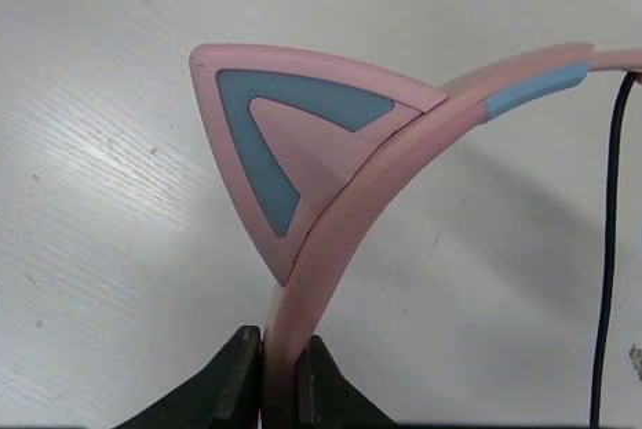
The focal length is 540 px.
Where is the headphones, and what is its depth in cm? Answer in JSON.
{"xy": [320, 137], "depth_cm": 11.9}
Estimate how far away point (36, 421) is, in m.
0.309
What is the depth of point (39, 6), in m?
0.281
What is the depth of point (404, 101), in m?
0.114
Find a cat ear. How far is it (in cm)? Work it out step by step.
Location: (295, 120)
Edges: (201, 46), (350, 177)
Span in the image = √((350 - 201)² + (177 - 46)²) = 198 px
Physical span ≈ 4.3 cm
Depth = focal length × physical span / span in the image = 540 × 4.3 / 198 = 11.7 cm
